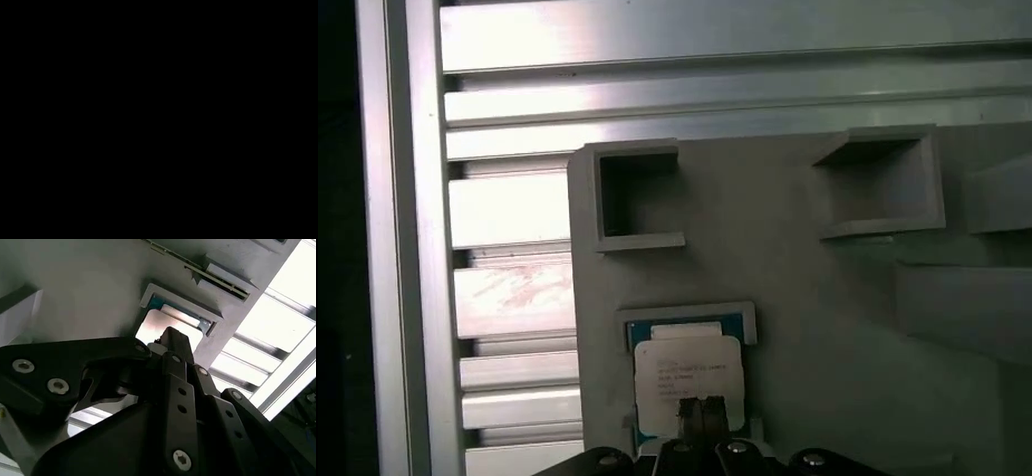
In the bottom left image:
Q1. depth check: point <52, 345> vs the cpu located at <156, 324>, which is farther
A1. cpu located at <156, 324>

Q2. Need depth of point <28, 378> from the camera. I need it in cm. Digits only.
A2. 7.2

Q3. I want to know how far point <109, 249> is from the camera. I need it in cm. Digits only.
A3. 15.8

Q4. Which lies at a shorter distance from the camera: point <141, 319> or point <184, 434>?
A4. point <184, 434>

